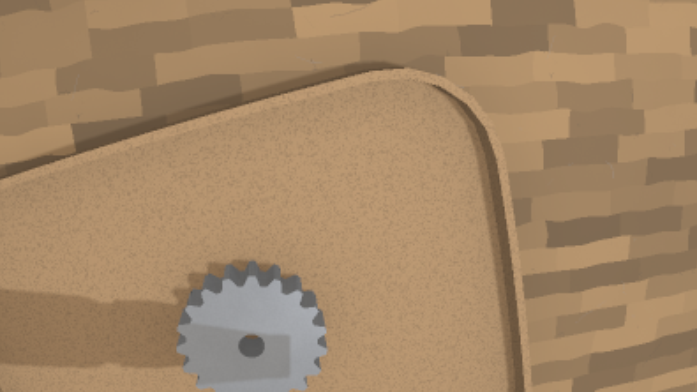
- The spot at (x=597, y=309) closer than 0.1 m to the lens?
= no
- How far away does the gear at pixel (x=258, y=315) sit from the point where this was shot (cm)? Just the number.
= 20.0
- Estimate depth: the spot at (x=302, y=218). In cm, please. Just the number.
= 20.9
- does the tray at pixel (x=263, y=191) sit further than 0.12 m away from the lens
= yes
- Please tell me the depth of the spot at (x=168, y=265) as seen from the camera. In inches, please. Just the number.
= 8.1
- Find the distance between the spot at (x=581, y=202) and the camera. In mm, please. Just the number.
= 227
